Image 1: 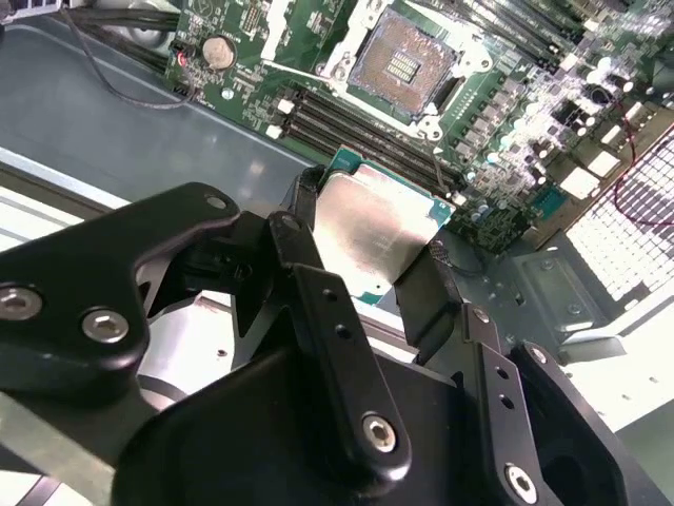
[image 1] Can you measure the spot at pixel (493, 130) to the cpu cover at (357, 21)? 12.4 cm
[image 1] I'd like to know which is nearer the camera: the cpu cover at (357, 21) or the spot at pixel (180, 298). the spot at pixel (180, 298)
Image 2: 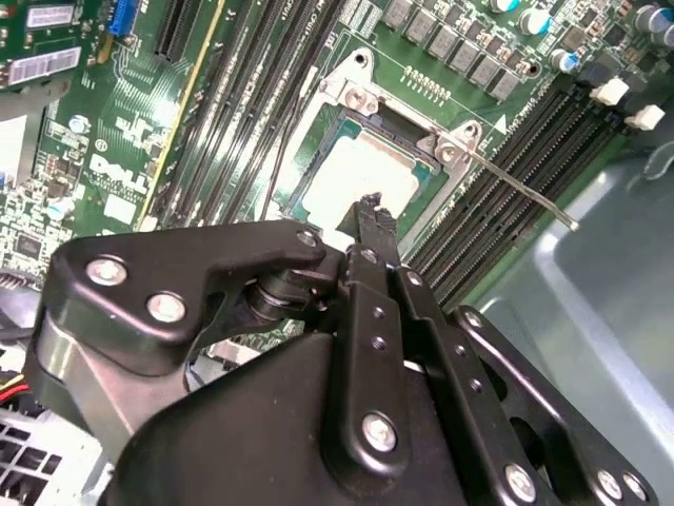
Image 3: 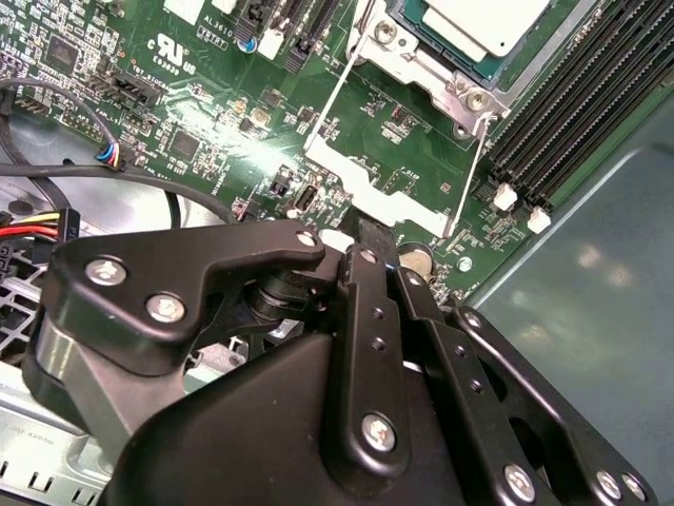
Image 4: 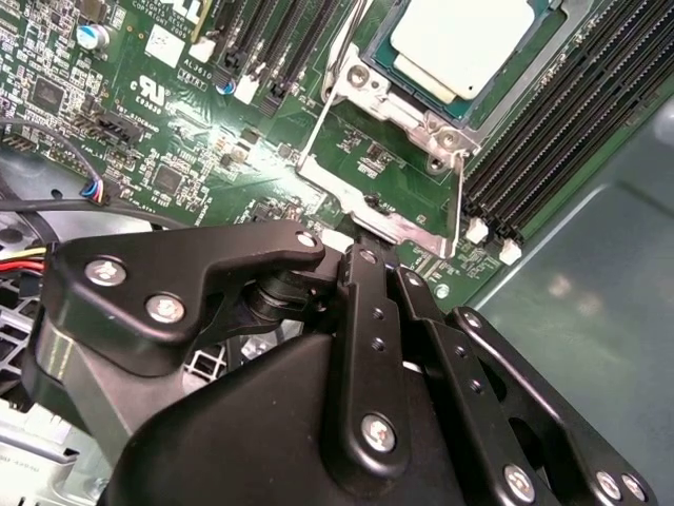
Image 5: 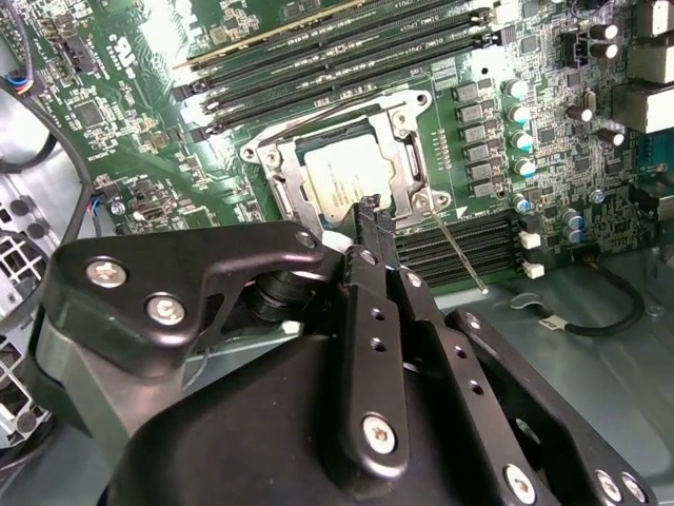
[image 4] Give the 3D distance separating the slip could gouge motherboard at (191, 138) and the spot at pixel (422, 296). 12.6 cm
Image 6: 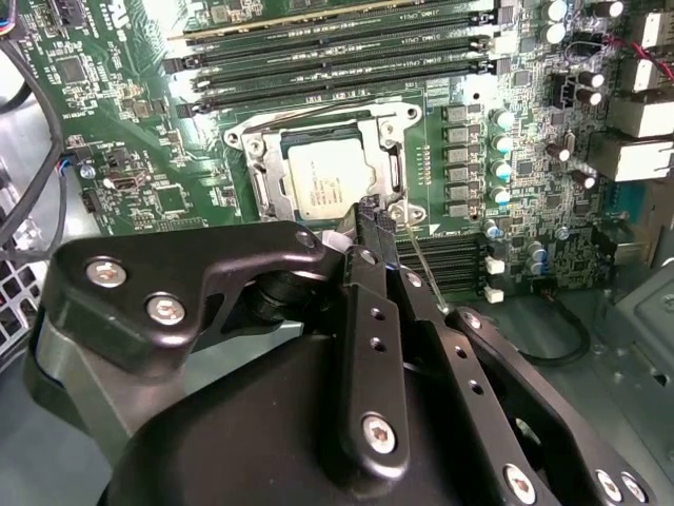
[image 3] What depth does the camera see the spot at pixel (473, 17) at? 15.4 cm
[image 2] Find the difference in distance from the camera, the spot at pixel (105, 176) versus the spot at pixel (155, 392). 12.6 cm
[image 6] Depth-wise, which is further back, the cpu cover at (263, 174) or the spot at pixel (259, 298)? the cpu cover at (263, 174)
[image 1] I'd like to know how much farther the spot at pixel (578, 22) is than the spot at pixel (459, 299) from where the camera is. 12.6 cm
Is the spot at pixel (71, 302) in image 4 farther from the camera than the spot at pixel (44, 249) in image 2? nope
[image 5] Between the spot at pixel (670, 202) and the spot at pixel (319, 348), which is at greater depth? the spot at pixel (670, 202)
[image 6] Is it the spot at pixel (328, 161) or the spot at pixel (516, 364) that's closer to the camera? the spot at pixel (516, 364)
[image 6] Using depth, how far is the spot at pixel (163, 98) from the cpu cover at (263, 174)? 6.3 cm
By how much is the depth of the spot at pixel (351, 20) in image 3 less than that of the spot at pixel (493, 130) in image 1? 14.1 cm
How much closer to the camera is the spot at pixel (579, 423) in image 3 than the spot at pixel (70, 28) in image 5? 10.2 cm
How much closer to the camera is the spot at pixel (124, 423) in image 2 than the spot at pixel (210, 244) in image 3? 3.5 cm
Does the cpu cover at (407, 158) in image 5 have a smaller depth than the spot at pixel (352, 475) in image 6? nope
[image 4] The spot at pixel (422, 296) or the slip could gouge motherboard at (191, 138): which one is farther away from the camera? the slip could gouge motherboard at (191, 138)
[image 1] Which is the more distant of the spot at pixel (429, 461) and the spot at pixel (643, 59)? the spot at pixel (643, 59)
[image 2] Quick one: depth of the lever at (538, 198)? 19.0 cm
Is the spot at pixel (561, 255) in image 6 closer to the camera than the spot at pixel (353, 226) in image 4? nope
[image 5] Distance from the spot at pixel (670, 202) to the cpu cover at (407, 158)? 13.1 cm
